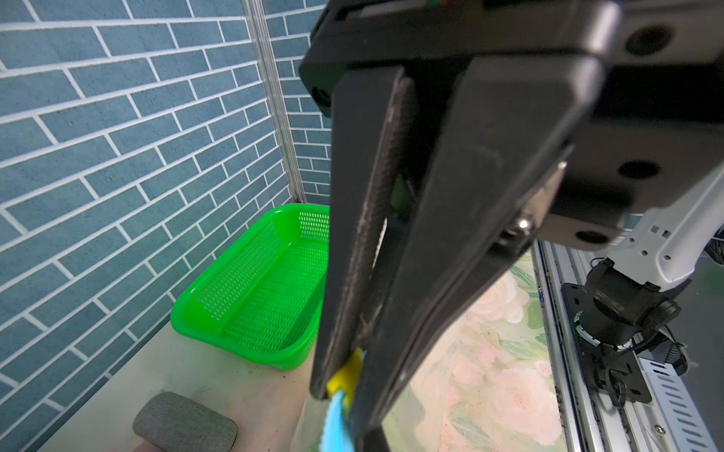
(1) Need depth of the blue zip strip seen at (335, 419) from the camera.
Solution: Roughly 7.4 centimeters from the viewpoint.
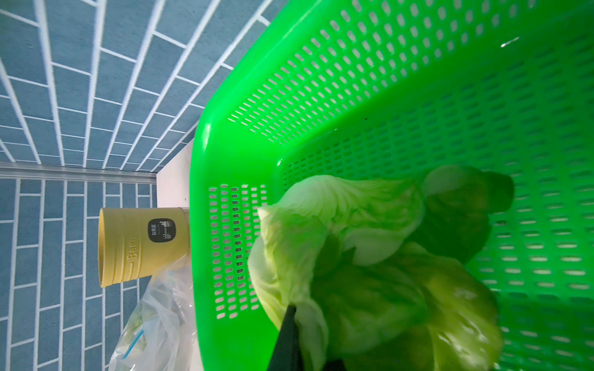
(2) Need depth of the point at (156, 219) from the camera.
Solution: Roughly 35.2 centimeters from the viewpoint.
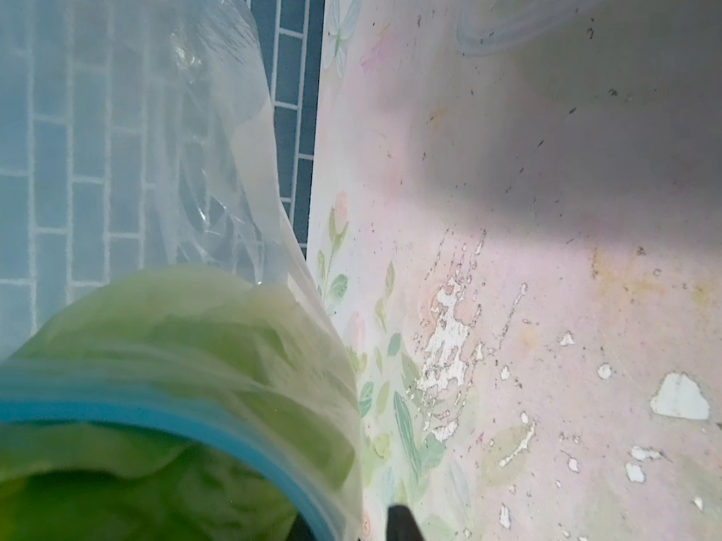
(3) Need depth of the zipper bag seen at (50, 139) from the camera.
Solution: Roughly 48.7 centimeters from the viewpoint.
